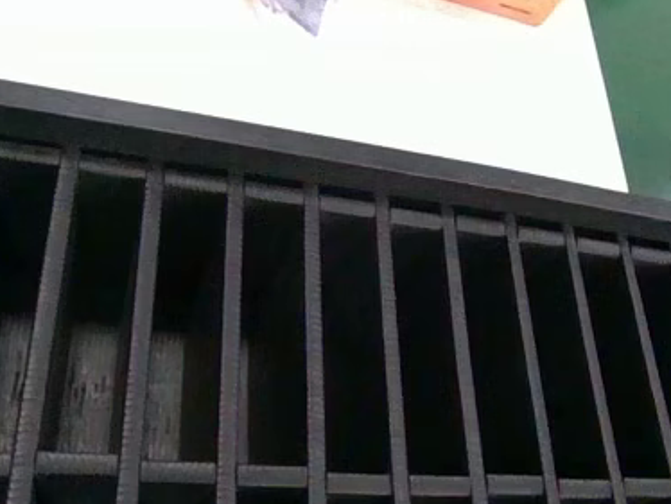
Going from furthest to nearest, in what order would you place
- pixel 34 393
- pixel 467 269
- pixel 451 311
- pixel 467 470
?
pixel 467 269
pixel 451 311
pixel 467 470
pixel 34 393

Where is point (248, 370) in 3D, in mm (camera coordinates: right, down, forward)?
(-55, 74, 437)

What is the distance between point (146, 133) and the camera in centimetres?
33.0

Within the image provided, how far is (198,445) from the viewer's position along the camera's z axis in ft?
1.129

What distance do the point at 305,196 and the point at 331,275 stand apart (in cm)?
6.5

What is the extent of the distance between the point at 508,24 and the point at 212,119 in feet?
1.423

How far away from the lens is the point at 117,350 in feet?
1.367

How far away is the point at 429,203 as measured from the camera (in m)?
0.392

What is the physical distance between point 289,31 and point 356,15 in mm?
69

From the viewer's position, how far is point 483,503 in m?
0.326

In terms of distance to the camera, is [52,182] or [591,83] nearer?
[52,182]

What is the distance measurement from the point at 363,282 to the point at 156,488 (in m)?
0.154

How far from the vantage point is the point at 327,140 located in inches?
14.33

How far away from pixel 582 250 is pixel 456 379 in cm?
12.5

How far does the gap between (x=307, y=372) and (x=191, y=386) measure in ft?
0.296

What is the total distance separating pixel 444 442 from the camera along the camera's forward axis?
13.91 inches

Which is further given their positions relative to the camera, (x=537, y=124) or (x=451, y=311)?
(x=537, y=124)

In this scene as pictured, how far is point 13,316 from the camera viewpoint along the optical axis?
0.403 m

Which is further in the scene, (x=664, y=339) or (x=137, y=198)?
(x=664, y=339)

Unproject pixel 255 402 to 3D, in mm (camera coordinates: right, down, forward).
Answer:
(-47, 88, 408)

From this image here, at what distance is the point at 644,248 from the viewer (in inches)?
17.10

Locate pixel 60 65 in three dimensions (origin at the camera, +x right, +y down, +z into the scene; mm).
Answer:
(-194, -131, 497)

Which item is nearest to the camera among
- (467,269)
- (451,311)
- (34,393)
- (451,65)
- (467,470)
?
(34,393)
